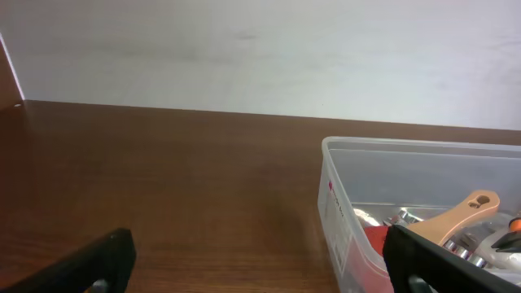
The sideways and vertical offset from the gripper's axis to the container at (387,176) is 7in right and 5in down.
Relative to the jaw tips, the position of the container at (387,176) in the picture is higher.
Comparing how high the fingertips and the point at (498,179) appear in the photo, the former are lower.
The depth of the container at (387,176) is 14in.
